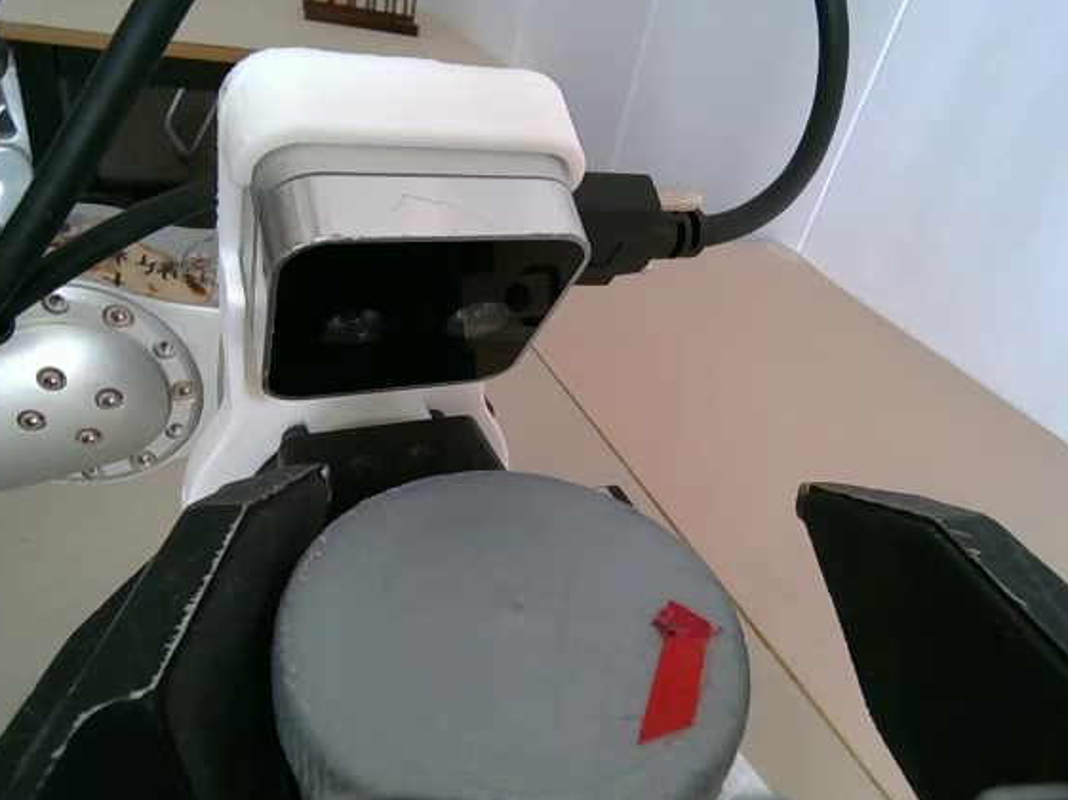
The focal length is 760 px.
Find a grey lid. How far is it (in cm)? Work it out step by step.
Position in the image: (467, 639)
Edge pixels: (279, 619), (747, 684)
Span in the image = √((747 − 279)² + (684 − 619)²) = 472 px
Actual span ≈ 4.6 cm
Distance from the camera = focal length × actual span ÷ span in the image = 760 × 4.6 ÷ 472 = 7.4 cm
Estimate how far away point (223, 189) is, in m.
0.097
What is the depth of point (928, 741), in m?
0.075
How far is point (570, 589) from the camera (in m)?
0.082
